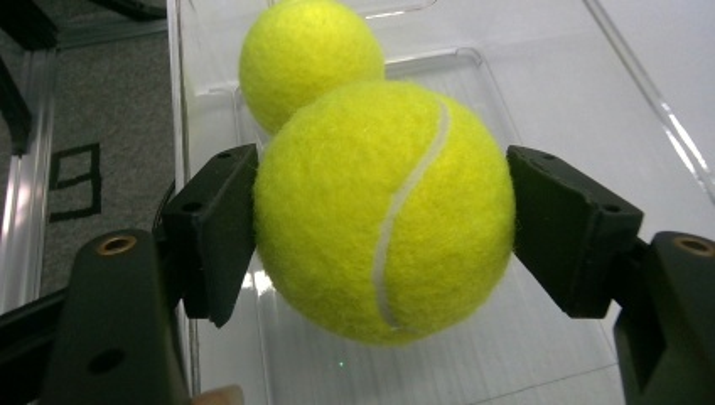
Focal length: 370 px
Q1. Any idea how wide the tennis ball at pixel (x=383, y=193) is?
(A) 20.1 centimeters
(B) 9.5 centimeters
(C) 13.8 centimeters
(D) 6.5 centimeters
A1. D

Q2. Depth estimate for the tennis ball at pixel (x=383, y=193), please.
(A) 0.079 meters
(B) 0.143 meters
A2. A

